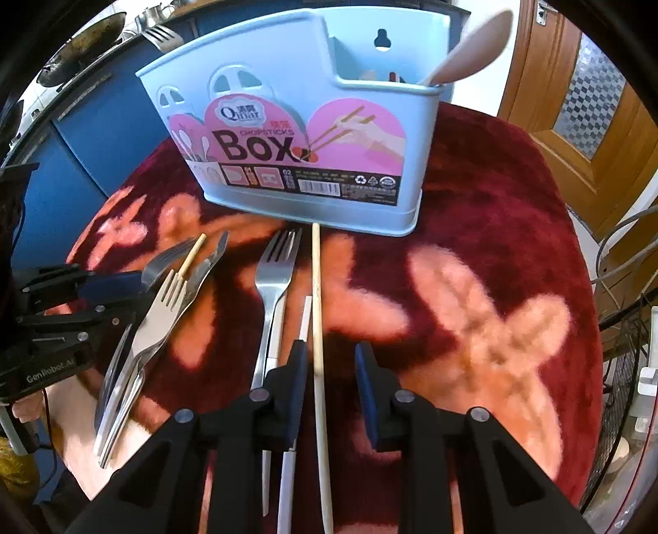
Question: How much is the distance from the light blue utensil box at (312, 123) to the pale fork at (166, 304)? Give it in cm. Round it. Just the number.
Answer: 14

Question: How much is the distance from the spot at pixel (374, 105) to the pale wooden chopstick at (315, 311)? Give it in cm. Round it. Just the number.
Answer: 11

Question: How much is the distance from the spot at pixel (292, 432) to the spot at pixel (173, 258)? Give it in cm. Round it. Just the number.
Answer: 15

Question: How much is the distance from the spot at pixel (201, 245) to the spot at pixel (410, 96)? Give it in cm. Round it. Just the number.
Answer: 17

